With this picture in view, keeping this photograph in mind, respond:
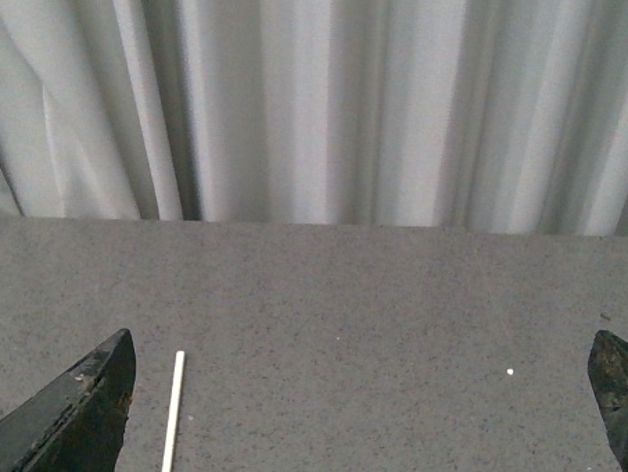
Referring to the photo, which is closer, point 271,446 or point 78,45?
point 271,446

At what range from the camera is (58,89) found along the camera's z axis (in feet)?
1.932

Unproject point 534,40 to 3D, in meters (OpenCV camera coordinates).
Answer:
(0.236, -0.209, 0.587)

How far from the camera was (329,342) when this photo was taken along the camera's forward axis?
0.517 metres

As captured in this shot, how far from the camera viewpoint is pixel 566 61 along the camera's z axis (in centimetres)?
57.9

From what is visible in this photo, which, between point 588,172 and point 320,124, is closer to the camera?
point 320,124

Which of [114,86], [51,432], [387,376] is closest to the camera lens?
[51,432]

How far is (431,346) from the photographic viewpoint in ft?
1.685

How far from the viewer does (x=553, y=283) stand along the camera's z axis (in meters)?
0.598

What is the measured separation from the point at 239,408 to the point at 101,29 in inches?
16.79

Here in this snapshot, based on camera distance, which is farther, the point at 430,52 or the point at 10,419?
the point at 430,52

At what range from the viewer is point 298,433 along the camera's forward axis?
43.0 cm

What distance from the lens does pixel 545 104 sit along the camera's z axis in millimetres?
607

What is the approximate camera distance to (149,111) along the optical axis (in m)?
0.619

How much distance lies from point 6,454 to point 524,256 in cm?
64.0

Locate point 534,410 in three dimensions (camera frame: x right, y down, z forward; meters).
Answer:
(0.178, 0.141, 0.452)

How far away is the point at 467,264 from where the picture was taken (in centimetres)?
62.7

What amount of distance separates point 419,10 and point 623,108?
9.93 inches

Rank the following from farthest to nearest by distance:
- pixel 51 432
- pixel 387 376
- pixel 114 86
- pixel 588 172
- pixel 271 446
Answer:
pixel 588 172 → pixel 114 86 → pixel 387 376 → pixel 271 446 → pixel 51 432

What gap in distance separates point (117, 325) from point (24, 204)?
0.291m

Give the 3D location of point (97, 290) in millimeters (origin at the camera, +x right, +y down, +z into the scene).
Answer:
(-227, 57, 576)

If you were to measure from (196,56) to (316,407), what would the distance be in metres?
0.383

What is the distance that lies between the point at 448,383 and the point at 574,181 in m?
0.366
